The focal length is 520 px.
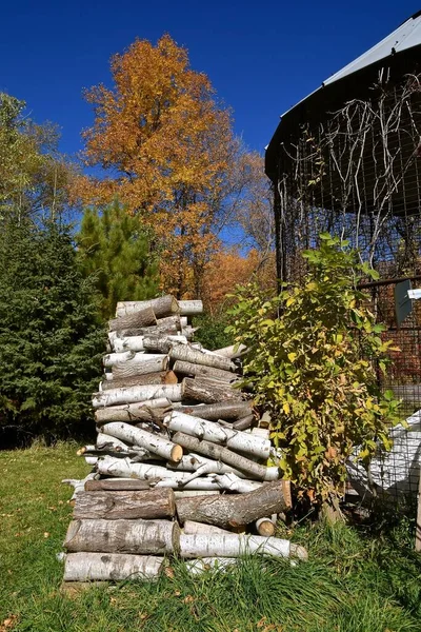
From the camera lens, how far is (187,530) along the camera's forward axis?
3480 mm

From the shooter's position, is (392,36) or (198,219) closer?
(392,36)

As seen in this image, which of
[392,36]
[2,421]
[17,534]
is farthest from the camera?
[2,421]

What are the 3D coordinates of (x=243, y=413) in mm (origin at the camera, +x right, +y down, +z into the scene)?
(259, 762, 4051)

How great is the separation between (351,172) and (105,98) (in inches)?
537

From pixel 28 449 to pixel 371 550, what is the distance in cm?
737

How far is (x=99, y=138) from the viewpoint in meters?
16.8

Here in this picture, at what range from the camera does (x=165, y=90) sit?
16984mm

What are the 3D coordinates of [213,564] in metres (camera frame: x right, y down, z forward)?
(0.02, 1.53, 3.19)

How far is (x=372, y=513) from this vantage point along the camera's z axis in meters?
3.83

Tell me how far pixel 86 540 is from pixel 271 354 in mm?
1787

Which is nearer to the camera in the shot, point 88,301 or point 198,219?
point 88,301

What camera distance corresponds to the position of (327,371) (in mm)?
3594

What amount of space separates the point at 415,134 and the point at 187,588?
15.5ft

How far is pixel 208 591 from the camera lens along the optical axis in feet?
9.57

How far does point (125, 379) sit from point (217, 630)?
245 cm

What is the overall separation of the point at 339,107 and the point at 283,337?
2700mm

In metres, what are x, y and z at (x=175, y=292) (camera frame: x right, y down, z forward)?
(-1.21, -0.81, 17.72)

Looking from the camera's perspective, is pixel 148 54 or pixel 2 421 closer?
pixel 2 421

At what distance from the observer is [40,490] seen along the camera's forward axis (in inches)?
246

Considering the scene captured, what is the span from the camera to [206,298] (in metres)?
19.7

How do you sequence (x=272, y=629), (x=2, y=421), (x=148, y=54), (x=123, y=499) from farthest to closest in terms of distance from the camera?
(x=148, y=54)
(x=2, y=421)
(x=123, y=499)
(x=272, y=629)

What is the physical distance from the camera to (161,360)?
4578mm
